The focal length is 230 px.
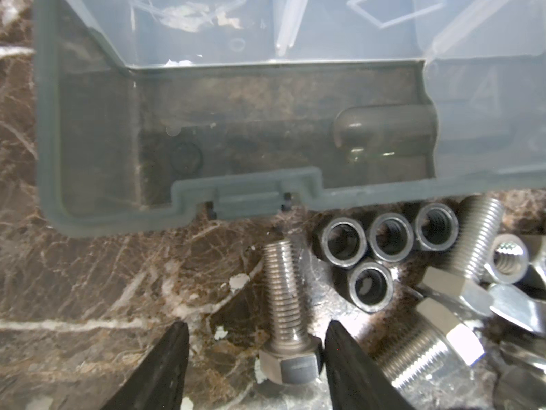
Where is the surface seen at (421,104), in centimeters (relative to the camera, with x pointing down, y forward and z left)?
(-4.6, 11.8, -7.2)

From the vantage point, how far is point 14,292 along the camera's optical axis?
9.2 cm

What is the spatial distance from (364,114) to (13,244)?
171mm

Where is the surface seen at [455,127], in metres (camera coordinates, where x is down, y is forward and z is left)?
(-0.032, 0.106, -0.079)

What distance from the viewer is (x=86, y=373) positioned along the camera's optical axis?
9.5 cm

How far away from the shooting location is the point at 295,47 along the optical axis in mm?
110

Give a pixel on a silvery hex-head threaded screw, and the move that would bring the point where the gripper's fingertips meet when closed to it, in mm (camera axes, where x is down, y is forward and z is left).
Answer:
(284, 298), offset (-12, 9, -13)

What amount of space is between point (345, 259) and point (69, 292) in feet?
0.405

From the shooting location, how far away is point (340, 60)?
113 millimetres

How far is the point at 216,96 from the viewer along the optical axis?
0.107m

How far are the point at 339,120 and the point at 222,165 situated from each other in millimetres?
60

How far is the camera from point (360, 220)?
0.112 metres

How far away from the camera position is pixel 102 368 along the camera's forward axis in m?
0.096

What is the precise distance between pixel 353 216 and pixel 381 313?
0.047 metres

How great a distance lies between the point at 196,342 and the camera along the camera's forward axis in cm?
10.3

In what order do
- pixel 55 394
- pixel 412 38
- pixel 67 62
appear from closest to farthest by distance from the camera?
pixel 67 62
pixel 55 394
pixel 412 38

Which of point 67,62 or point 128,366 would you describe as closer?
point 67,62
